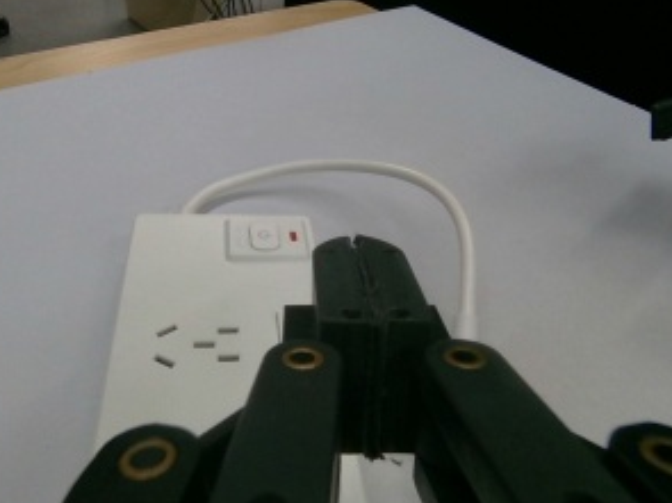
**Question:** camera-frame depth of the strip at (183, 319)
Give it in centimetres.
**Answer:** approx. 19.0 cm

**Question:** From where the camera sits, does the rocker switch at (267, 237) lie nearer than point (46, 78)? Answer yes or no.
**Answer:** yes

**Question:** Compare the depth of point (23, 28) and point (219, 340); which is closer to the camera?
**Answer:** point (219, 340)

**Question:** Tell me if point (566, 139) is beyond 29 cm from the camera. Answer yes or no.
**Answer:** yes

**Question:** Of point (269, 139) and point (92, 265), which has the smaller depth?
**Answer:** point (92, 265)

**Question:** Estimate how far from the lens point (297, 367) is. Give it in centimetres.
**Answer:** approx. 7.0 cm

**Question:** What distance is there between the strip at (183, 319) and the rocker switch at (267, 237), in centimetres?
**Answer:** approx. 5.8 cm

